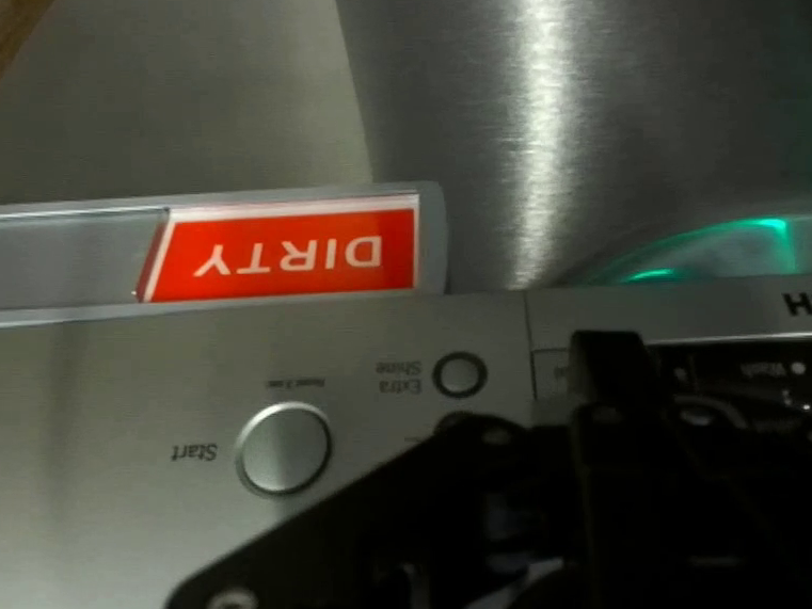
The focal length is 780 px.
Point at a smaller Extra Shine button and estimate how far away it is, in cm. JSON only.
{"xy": [460, 373], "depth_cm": 19.1}
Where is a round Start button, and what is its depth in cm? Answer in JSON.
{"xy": [283, 449], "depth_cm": 18.2}
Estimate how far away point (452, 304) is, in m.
0.205
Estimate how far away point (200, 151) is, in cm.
27.8
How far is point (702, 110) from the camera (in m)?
0.286
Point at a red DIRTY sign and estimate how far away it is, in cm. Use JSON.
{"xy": [286, 252], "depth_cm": 23.3}
